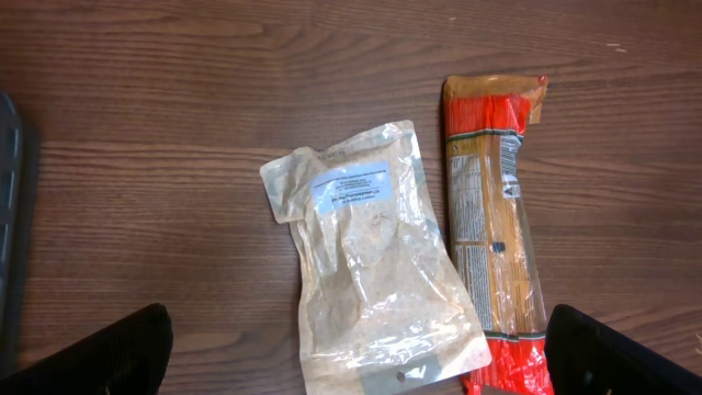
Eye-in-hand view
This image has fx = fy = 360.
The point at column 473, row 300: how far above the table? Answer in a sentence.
Its height is 3.3 centimetres.
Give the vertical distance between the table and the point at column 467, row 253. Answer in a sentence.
It's 3.0 centimetres up.
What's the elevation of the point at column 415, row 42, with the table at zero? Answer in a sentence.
It's 0.0 centimetres up.
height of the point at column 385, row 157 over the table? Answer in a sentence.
Its height is 2.1 centimetres.
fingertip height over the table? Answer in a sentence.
I'd estimate 23.3 centimetres.
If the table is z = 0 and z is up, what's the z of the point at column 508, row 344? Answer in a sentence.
It's 4.6 centimetres up.
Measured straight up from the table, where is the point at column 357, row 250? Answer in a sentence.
It's 3.2 centimetres up.
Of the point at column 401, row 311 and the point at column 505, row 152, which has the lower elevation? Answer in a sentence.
The point at column 401, row 311 is lower.
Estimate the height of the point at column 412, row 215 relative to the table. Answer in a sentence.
Its height is 1.8 centimetres.
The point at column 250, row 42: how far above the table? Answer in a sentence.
It's 0.0 centimetres up.
